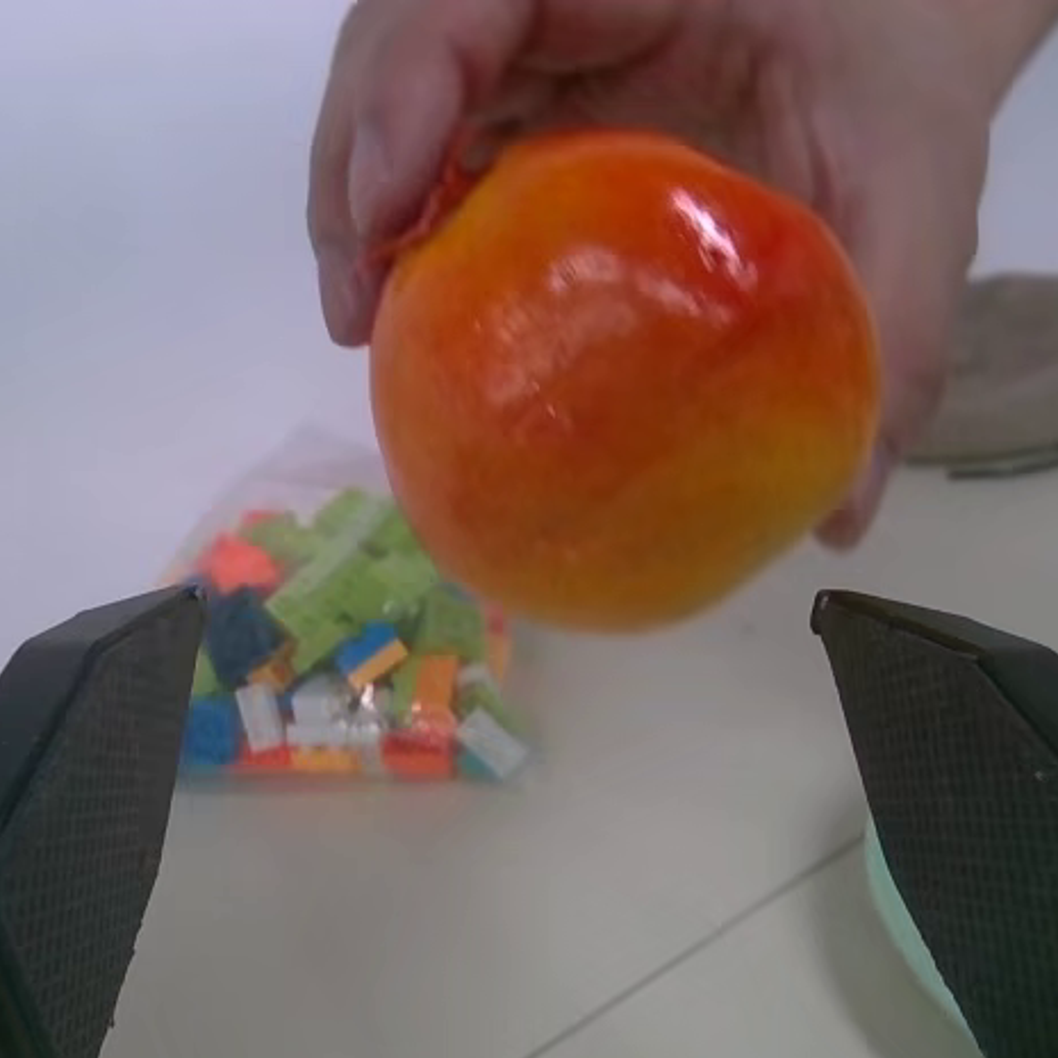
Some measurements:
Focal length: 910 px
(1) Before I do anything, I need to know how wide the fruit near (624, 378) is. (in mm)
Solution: That'd be about 63 mm.
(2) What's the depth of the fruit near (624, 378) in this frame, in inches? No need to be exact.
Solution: About 4 in.
